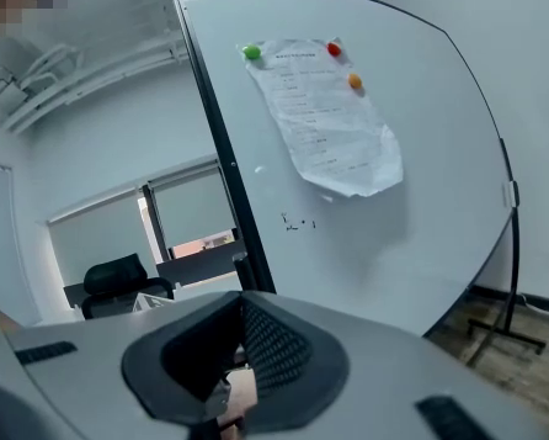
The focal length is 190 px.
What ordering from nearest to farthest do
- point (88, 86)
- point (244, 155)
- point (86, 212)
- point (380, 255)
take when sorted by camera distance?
point (244, 155), point (380, 255), point (88, 86), point (86, 212)

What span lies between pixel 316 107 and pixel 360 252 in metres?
0.192

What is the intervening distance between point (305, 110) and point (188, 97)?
1.800 m

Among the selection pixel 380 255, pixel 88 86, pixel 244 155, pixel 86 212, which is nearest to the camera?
pixel 244 155

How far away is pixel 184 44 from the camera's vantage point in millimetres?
1092

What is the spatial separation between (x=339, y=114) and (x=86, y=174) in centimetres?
210.6

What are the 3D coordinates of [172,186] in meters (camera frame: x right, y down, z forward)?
(-0.941, -0.305, 1.544)

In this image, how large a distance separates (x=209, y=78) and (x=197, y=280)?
1.485m

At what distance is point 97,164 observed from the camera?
121.5 centimetres

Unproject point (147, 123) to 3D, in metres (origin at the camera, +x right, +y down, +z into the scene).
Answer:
(-1.158, -0.895, 1.330)

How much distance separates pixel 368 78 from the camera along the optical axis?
24.0cm

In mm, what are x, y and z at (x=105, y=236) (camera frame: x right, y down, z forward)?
(-1623, 193, 1355)

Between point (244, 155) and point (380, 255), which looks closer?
point (244, 155)

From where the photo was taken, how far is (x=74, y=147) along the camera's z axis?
111.2cm

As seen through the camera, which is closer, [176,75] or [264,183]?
[264,183]

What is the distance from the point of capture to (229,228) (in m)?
1.713

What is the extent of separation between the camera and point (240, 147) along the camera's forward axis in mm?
191

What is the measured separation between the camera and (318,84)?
0.213m

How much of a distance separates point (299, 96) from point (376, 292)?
0.285 metres

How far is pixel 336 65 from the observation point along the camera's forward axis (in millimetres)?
225

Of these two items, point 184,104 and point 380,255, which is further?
point 184,104

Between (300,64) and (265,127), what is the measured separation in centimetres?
11.5

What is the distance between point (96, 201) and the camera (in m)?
1.298
